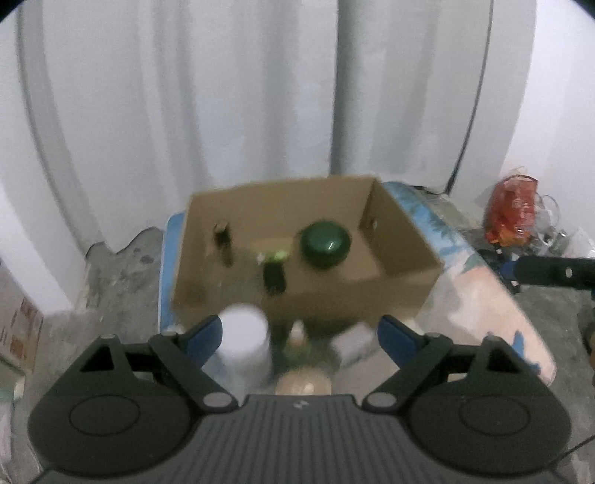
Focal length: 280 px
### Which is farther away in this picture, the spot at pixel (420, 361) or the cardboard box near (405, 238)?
The cardboard box near (405, 238)

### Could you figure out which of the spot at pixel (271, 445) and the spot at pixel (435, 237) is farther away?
The spot at pixel (435, 237)

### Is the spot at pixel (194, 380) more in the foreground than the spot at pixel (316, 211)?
Yes

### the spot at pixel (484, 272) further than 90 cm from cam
No

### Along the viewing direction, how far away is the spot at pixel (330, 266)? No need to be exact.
Roughly 44 cm

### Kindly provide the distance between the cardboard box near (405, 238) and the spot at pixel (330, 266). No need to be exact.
Roughly 13 cm

